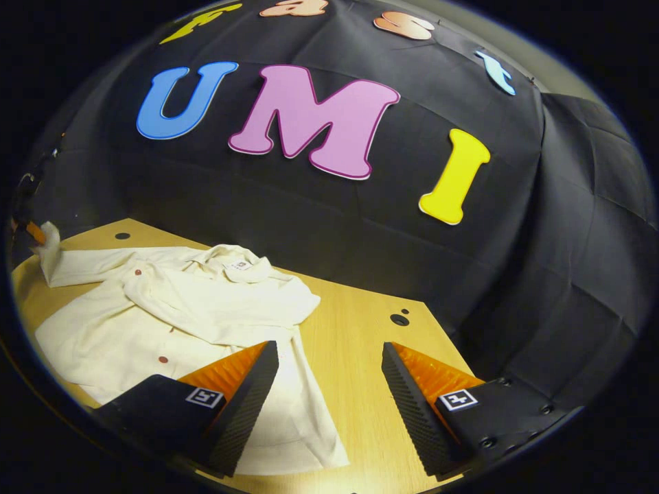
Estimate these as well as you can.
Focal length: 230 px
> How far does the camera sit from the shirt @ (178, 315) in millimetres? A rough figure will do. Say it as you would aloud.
two hundred eighty-two millimetres
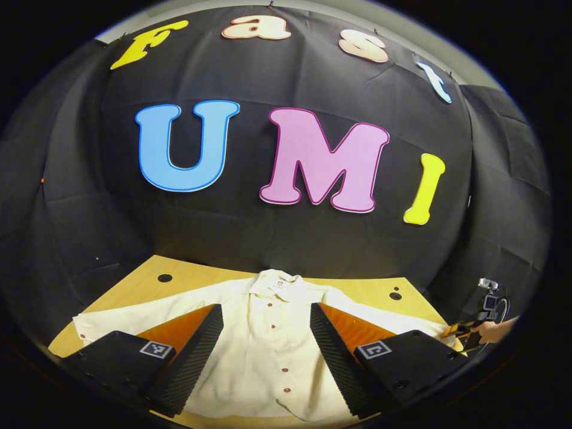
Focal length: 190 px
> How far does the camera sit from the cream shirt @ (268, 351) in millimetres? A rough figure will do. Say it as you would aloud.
three hundred eleven millimetres
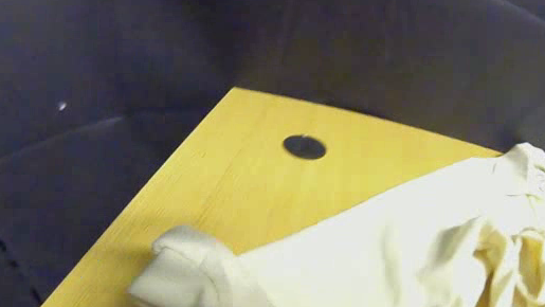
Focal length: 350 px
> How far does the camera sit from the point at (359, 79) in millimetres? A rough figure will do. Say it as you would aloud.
four hundred forty-six millimetres
